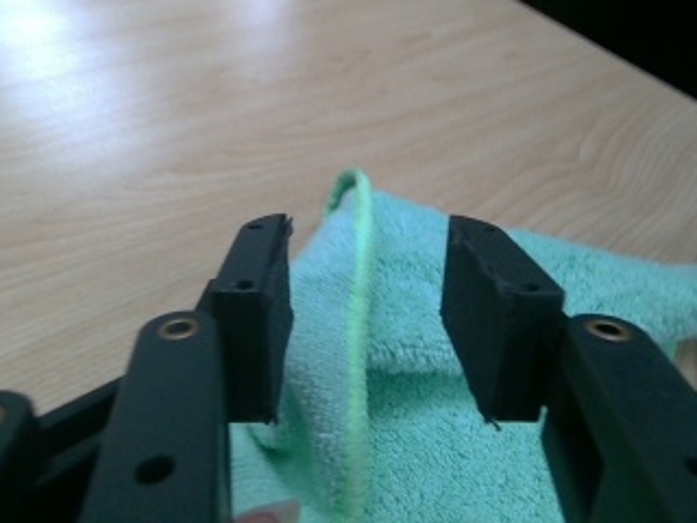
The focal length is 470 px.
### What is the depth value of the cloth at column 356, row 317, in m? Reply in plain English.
The camera is separated from the cloth at column 356, row 317 by 0.165 m.

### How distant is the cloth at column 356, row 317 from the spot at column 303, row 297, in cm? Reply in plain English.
Between the spot at column 303, row 297 and the cloth at column 356, row 317, the distance is 2.4 cm.

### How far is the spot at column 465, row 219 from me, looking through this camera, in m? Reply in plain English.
Measured from the camera, the spot at column 465, row 219 is 0.108 m away.

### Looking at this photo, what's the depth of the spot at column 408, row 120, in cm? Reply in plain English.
The camera sees the spot at column 408, row 120 at a depth of 30.0 cm.

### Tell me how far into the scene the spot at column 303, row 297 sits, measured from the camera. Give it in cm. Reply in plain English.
Looking through the camera, the spot at column 303, row 297 is about 17.7 cm away.

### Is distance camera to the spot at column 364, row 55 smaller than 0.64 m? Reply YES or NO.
YES

